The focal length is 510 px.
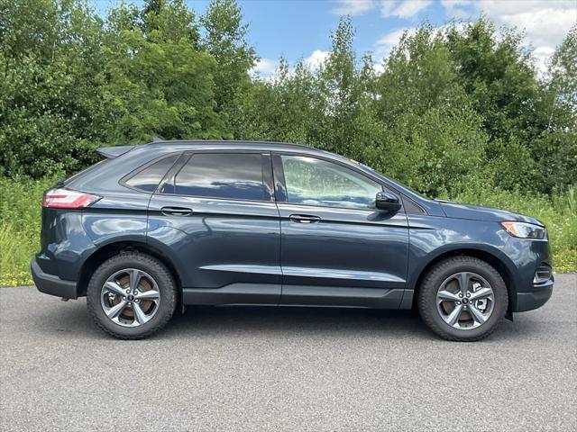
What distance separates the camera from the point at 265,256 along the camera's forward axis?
438cm

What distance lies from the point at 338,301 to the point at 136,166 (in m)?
2.15

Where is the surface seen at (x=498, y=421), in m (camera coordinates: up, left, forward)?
(-1.23, -1.25, 3.05)

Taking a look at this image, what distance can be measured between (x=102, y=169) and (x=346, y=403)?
9.56 ft

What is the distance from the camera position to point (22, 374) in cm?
368

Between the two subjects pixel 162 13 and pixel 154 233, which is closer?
pixel 154 233

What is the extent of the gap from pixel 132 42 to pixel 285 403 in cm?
1372

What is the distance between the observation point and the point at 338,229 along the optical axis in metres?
4.37

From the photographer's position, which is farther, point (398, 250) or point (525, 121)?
point (525, 121)

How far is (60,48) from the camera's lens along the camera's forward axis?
1730 cm

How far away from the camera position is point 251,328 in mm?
4832

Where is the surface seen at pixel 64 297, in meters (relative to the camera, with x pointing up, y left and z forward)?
(-0.70, 1.93, 4.39)

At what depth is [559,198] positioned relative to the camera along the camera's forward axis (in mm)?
13383

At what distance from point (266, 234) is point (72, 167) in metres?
13.9

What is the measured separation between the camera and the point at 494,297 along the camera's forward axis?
4.44 meters

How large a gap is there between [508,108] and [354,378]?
70.7 ft

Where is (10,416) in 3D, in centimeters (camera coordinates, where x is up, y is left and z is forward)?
(-121, 167, 307)

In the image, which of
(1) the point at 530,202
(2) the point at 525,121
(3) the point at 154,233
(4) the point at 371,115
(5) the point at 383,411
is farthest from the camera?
(2) the point at 525,121

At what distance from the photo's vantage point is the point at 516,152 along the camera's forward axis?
2028cm

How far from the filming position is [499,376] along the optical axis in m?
3.73

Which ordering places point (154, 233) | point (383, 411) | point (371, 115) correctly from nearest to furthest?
point (383, 411) → point (154, 233) → point (371, 115)

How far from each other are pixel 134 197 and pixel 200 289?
98cm

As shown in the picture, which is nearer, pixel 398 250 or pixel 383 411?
pixel 383 411
